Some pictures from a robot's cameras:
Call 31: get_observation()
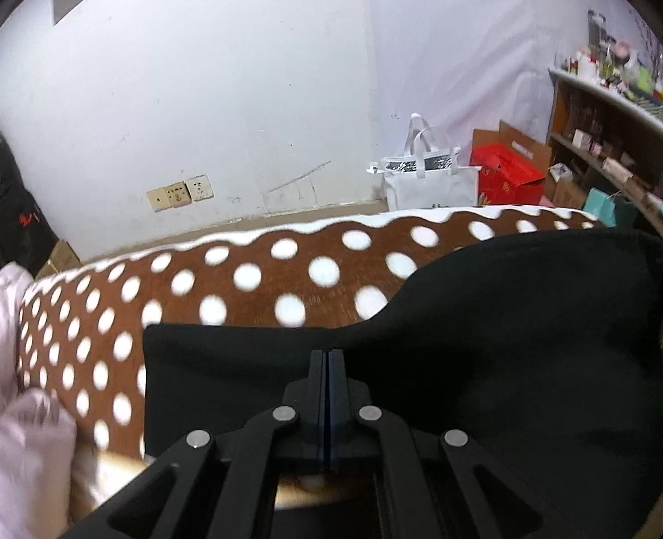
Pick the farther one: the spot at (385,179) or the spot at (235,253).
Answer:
The spot at (385,179) is farther.
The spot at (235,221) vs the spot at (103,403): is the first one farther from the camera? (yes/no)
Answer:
Yes.
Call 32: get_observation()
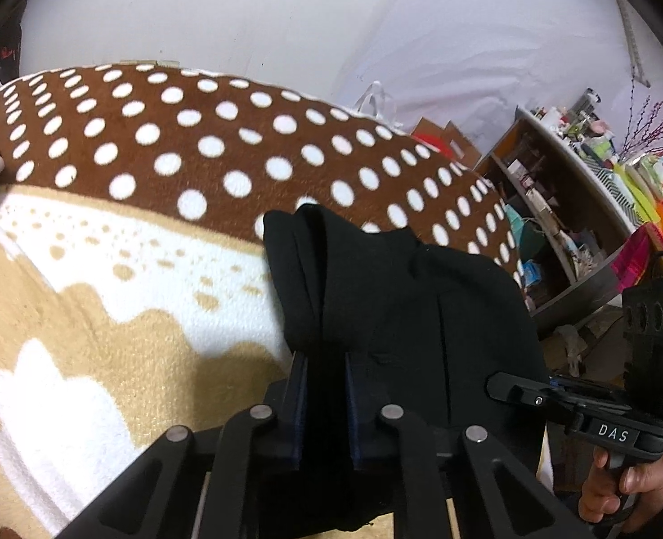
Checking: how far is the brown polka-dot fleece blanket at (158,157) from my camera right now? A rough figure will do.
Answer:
The brown polka-dot fleece blanket at (158,157) sits about 8 inches away.
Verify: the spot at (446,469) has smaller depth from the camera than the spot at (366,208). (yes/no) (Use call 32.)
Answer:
Yes.
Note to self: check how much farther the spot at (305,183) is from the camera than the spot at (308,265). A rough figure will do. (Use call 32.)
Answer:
Around 3 inches, I think.
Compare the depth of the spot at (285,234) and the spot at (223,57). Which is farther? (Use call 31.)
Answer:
The farther one is the spot at (223,57).
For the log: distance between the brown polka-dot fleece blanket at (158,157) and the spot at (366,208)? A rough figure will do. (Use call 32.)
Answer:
It comes to 8 inches.
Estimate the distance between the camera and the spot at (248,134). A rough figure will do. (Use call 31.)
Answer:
The depth is 29 inches.
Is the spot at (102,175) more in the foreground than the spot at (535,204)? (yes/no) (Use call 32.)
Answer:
Yes.
